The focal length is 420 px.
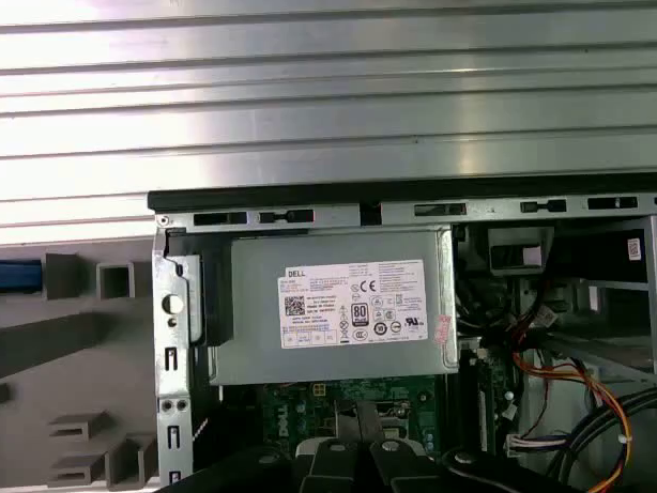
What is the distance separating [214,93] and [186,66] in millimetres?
36

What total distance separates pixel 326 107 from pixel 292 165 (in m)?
0.062

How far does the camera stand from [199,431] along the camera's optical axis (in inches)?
8.46

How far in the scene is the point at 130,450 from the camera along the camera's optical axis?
13.63 inches

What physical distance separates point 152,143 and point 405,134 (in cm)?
23.0

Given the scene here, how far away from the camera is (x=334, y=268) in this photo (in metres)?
0.222

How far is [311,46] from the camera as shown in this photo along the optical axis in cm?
39.0

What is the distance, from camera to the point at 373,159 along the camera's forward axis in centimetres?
38.6

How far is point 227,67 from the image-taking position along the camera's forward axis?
0.388m

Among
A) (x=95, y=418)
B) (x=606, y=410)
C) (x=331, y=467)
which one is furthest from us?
(x=95, y=418)

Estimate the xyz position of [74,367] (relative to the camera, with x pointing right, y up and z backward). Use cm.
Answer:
(-22.2, -10.6, -36.6)

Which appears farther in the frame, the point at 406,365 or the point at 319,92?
the point at 319,92

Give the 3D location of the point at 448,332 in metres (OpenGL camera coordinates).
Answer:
(0.064, -0.045, -0.222)

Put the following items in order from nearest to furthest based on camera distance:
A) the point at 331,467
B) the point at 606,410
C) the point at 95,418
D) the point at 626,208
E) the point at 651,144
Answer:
1. the point at 331,467
2. the point at 626,208
3. the point at 606,410
4. the point at 95,418
5. the point at 651,144

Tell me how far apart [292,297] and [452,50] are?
30.1cm

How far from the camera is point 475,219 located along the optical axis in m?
0.215

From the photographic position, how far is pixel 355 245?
223 mm

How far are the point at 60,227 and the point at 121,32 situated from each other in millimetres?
186

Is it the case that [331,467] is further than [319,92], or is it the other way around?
[319,92]

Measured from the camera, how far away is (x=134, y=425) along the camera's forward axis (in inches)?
14.36

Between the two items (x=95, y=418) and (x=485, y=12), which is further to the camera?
(x=485, y=12)

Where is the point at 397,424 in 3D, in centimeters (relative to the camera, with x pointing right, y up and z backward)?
(5.8, -14.9, -35.2)

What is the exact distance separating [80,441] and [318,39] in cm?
41.4
